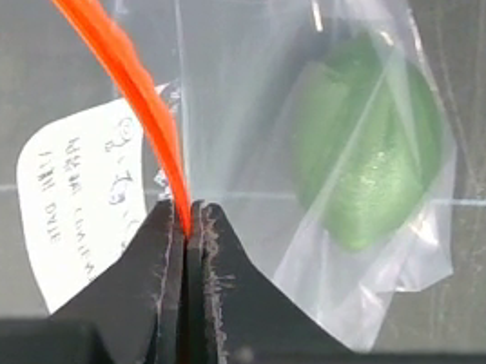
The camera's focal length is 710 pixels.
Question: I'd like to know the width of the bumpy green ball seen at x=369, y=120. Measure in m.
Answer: 0.071 m.

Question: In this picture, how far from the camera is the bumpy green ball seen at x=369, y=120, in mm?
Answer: 340 mm.

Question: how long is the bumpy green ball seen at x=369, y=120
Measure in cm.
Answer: 10.2 cm.

